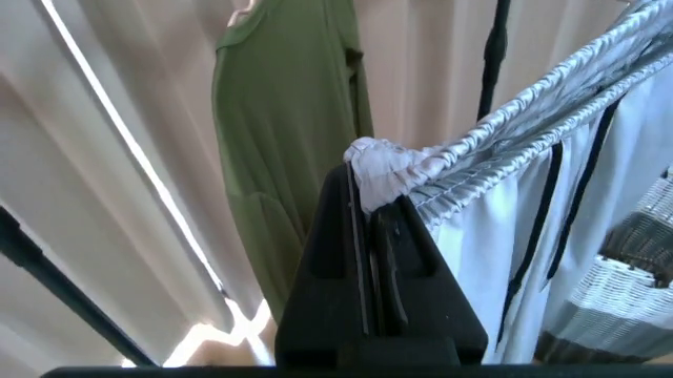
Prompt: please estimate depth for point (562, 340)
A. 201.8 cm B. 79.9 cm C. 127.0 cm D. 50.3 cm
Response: B

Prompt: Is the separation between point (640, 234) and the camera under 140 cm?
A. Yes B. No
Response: A

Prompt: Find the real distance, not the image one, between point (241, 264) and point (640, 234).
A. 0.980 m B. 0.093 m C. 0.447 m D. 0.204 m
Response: A

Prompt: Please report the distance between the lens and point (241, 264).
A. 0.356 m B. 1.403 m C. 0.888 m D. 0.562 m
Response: C

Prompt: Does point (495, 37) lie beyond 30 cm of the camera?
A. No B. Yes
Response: B

